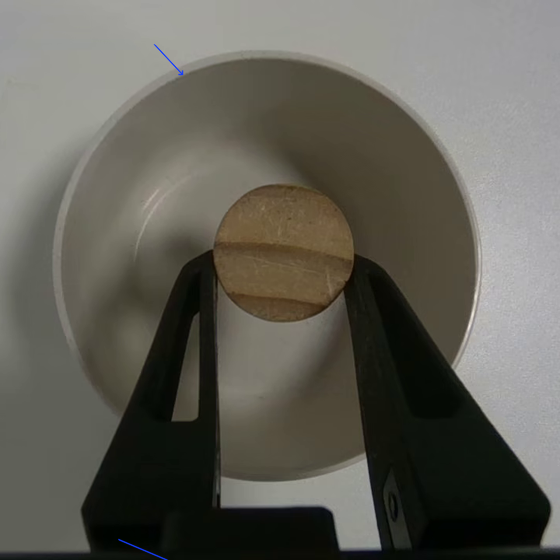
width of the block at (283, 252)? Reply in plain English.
About 0.033 m, judging by the image.
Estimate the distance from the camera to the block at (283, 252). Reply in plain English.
0.118 m.
